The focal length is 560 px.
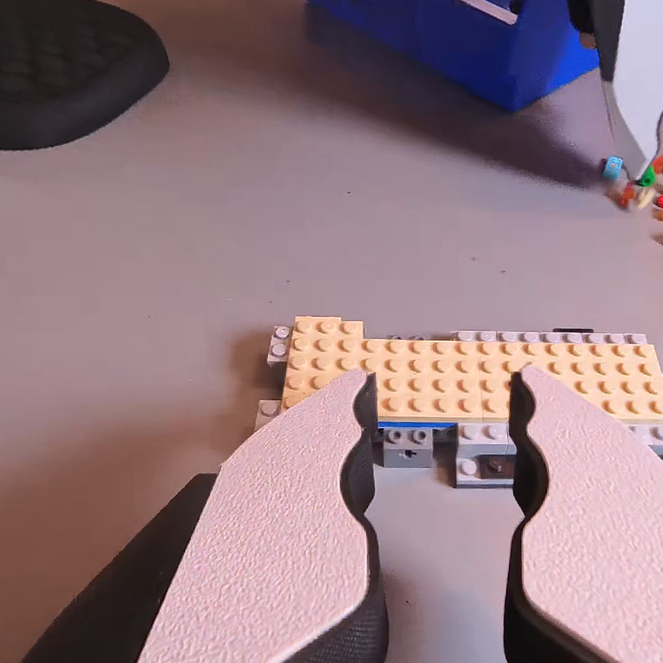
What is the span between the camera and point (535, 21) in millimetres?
282

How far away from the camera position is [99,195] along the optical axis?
295mm

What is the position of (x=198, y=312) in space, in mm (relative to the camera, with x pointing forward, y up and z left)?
(241, 5, 48)

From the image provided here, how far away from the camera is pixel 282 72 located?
1.195 ft

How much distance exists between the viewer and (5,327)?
24.3 cm

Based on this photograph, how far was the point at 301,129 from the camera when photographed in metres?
0.324

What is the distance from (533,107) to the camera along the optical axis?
12.88 inches

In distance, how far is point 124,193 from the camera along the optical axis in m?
0.295

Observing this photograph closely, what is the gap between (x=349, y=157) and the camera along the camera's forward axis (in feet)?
0.999

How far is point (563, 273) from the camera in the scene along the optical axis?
9.34 inches
